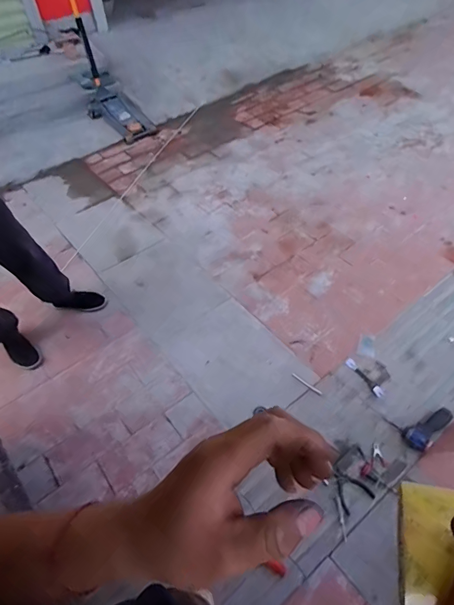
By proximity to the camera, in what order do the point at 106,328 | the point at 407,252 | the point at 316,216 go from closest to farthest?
the point at 106,328 → the point at 407,252 → the point at 316,216

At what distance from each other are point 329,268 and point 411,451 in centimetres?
98.1

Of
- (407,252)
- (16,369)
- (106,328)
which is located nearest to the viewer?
(16,369)

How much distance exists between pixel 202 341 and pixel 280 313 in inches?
16.35

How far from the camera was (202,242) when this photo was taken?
2287mm

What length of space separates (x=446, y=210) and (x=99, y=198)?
2.161 metres

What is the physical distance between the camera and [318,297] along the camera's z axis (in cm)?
199.1

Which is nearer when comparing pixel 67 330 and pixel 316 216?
pixel 67 330

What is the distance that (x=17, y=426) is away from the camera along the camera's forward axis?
1.622 m

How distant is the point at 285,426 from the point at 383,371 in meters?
1.624

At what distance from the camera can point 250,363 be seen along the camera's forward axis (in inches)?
68.40

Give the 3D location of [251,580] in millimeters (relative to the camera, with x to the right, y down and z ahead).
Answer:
(76, 873, 1251)

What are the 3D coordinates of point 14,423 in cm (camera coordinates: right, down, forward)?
(-87.0, 49.5, 162.8)

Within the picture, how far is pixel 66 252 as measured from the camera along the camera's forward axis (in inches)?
90.95

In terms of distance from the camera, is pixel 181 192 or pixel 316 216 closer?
pixel 316 216

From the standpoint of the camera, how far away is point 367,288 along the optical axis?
2.030 metres

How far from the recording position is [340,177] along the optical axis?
261.9 cm

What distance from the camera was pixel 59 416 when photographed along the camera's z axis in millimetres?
1620

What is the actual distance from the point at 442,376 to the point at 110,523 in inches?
68.10

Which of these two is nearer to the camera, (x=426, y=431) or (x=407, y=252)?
(x=426, y=431)

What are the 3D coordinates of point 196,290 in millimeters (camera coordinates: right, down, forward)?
(-161, -63, 2064)

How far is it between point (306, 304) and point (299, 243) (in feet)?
1.403

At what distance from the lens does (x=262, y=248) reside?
7.295 ft
